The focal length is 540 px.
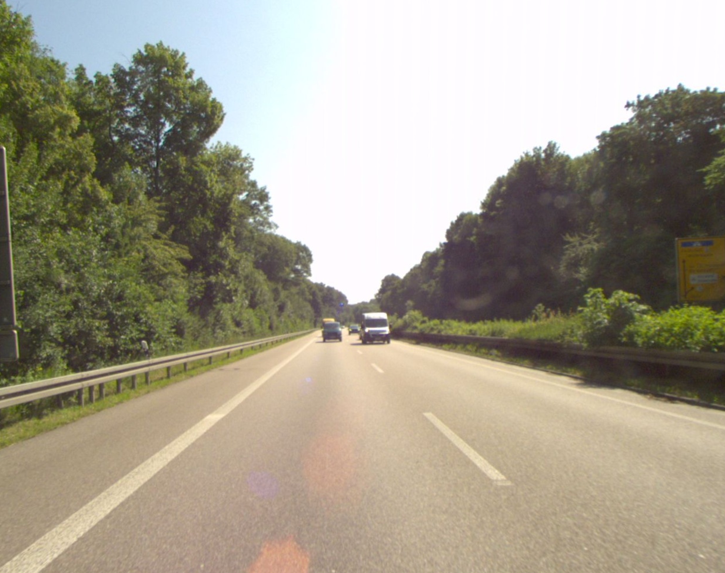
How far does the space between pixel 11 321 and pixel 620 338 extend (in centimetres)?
1253

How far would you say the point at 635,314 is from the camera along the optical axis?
513 inches

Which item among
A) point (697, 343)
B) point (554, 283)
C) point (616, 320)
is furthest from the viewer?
point (554, 283)

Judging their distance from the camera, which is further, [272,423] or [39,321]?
[39,321]

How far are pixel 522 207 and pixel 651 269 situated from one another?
1090 inches

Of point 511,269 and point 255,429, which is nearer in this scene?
point 255,429

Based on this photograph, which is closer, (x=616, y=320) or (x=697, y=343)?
(x=697, y=343)

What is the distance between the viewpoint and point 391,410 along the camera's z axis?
32.9 feet

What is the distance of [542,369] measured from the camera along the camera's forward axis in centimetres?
1648

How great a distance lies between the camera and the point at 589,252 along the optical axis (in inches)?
1965

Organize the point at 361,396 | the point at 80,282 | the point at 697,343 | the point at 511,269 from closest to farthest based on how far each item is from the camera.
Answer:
the point at 697,343
the point at 361,396
the point at 80,282
the point at 511,269

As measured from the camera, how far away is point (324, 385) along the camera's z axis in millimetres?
14433

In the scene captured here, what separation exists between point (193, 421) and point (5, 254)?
418 cm

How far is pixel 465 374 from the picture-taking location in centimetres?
1639

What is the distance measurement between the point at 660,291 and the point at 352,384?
34.2m

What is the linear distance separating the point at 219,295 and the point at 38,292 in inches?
811

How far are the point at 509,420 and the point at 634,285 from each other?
1519 inches

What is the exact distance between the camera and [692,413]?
933 cm

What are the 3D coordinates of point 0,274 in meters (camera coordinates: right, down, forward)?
(-5.97, -0.19, 8.50)

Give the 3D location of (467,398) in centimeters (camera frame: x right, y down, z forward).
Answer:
(220, 241, 1141)

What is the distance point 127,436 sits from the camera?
27.1ft

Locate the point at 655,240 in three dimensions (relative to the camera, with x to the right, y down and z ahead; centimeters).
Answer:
(2237, -333, 4315)

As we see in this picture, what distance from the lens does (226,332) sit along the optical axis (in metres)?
37.2
